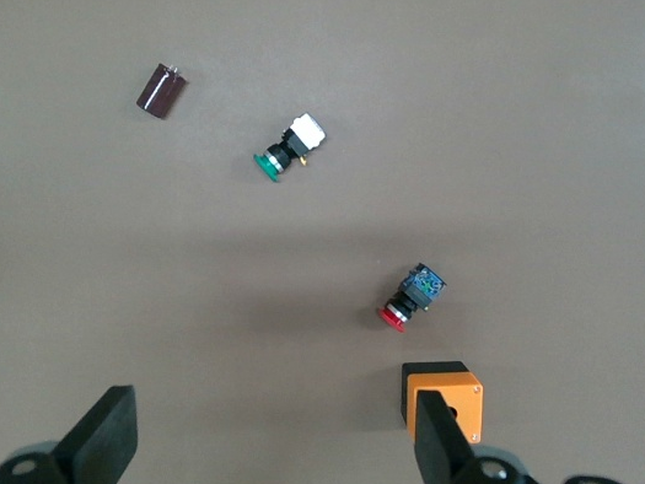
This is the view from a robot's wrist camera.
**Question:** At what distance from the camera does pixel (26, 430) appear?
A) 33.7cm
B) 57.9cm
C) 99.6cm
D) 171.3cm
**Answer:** B)

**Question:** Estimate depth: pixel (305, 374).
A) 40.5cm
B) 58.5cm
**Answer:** B)

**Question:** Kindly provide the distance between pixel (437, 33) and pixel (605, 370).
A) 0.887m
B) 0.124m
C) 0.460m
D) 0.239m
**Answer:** C)

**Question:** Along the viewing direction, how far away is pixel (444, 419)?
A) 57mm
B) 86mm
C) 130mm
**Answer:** C)

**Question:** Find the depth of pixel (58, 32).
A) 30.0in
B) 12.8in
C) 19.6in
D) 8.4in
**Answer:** C)

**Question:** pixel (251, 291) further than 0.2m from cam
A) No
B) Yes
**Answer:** B)

